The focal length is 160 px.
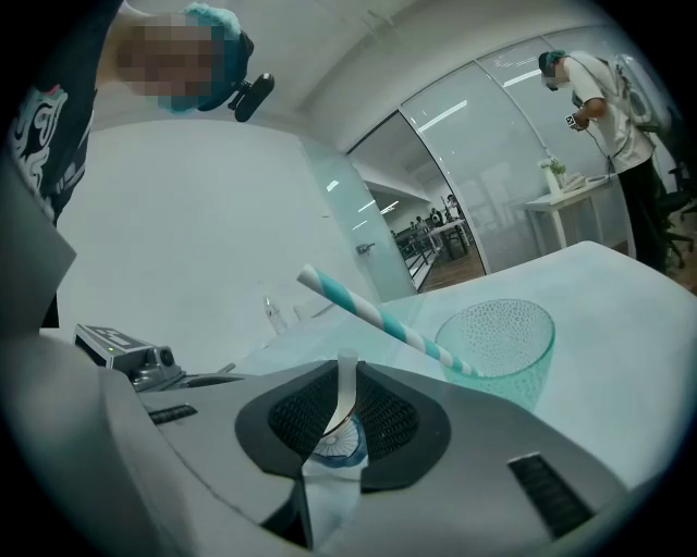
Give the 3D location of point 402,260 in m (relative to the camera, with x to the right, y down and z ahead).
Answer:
(0.678, -0.223, 2.036)

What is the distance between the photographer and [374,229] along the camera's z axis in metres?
1.796

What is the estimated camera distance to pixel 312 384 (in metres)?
0.077

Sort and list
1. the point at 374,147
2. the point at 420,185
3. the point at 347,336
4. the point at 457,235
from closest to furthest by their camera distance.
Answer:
the point at 347,336 < the point at 374,147 < the point at 420,185 < the point at 457,235

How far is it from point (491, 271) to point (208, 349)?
2.309 m

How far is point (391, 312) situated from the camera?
44.8 centimetres

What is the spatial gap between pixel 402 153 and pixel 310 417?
278.5 cm

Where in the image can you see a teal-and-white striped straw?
[387,319]

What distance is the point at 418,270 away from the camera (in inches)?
127.28

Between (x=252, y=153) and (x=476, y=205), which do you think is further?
(x=476, y=205)

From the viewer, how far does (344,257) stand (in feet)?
4.402

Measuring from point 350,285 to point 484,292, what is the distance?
1.036 meters

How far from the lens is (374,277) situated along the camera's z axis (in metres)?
1.521

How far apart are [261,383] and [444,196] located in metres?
3.437

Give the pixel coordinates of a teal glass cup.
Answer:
[496, 342]

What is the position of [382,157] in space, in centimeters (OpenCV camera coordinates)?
(49.3, -177.9, 207.6)

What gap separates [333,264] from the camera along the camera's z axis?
1232 millimetres

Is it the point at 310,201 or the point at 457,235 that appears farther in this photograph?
the point at 457,235

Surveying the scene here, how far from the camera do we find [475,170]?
3.890ft
